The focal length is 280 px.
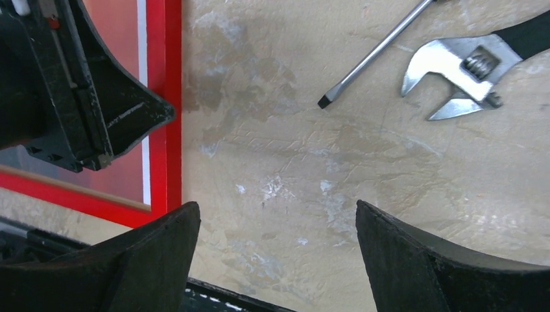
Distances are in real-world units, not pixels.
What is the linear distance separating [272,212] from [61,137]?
0.157m

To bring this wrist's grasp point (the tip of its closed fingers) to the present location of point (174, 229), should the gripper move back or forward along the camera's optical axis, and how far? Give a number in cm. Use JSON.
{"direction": "back", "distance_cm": 4.0}

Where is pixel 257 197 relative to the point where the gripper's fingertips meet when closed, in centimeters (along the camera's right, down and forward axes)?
(-1.8, 0.7, 9.9)

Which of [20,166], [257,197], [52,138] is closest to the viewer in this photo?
[52,138]

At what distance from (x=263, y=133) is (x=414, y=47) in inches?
4.91

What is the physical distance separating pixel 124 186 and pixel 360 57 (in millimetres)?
256

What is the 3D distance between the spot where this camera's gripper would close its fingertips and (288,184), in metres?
0.087

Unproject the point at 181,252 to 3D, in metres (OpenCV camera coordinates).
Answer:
(-0.041, 0.038, 0.116)

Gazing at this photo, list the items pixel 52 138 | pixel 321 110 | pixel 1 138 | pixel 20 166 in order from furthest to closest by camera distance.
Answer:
pixel 20 166
pixel 321 110
pixel 52 138
pixel 1 138

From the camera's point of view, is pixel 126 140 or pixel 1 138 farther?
pixel 126 140

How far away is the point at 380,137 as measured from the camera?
0.202 meters

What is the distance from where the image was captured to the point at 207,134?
0.254 m

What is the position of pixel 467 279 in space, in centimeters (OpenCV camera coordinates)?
(4.2, 2.7, 6.3)

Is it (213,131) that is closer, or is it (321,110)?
(321,110)

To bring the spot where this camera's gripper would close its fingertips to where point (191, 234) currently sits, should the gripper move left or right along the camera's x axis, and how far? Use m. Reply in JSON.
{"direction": "left", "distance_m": 0.040}

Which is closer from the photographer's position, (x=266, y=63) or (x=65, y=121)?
(x=65, y=121)

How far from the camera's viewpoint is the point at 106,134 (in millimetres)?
166

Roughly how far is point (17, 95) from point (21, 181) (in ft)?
0.996

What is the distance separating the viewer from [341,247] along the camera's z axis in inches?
9.00

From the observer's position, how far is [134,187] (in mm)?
282

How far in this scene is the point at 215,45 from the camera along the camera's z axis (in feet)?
0.770

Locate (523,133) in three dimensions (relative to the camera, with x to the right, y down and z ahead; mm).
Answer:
(150, -16, 172)

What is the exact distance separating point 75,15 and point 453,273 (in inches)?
7.87

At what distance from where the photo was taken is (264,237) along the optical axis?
9.96 inches

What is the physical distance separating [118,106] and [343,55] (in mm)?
160

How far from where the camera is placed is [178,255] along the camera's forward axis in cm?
11.3

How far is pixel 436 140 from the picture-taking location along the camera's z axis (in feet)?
0.621
